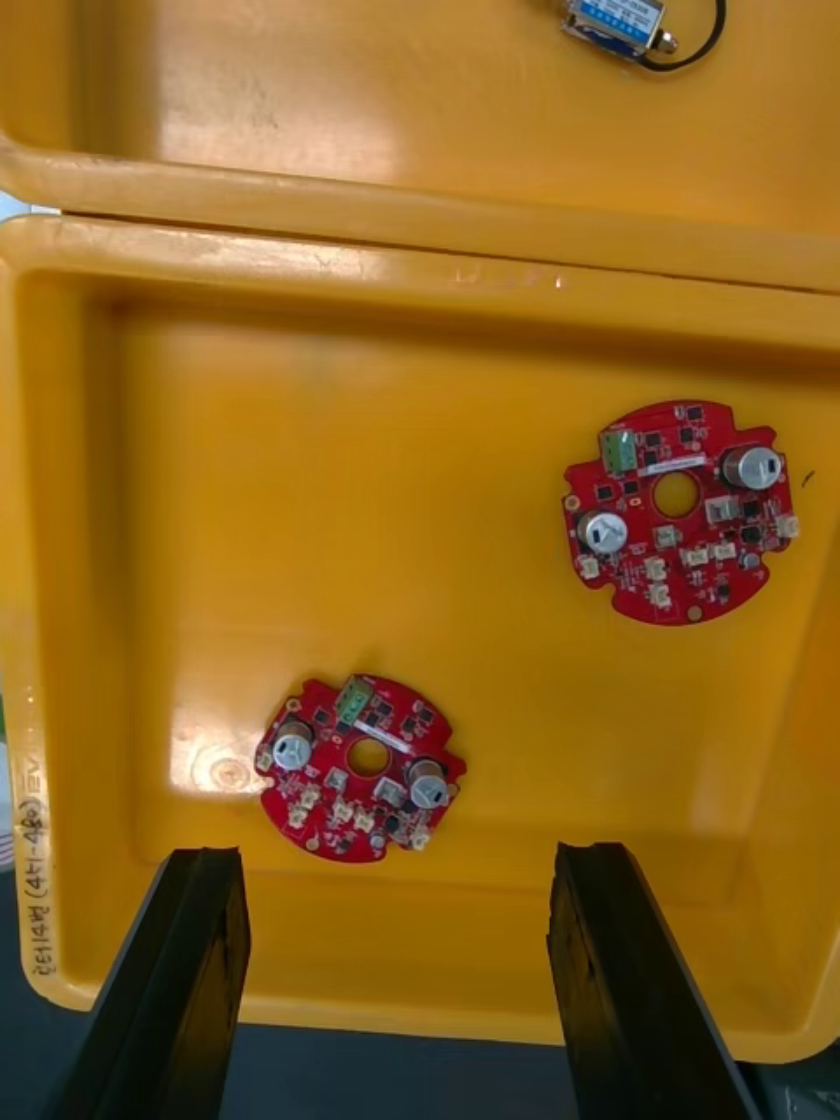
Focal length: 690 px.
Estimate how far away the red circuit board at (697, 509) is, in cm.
27.9
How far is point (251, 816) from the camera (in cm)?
33.2
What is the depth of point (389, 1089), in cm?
38.5
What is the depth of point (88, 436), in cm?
25.5
